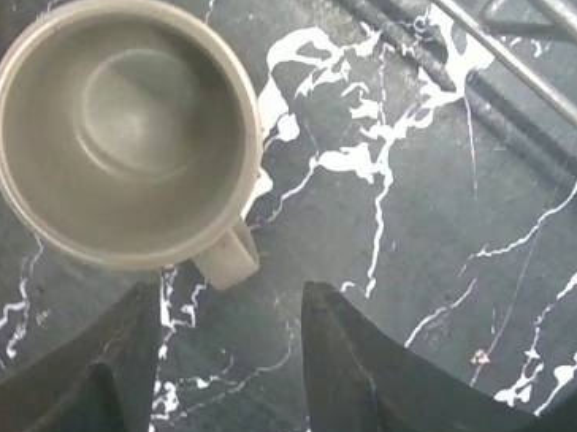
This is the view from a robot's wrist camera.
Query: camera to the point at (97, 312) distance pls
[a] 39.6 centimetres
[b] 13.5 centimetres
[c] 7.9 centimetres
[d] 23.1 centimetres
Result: d
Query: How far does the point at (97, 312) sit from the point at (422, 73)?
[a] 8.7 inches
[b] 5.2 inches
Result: b
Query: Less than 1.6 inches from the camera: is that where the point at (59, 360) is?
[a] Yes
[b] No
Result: b
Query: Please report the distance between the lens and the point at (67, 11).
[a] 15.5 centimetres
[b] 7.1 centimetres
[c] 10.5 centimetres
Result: a
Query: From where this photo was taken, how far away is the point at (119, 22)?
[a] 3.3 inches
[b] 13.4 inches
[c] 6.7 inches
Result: c
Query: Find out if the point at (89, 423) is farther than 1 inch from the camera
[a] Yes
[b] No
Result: a
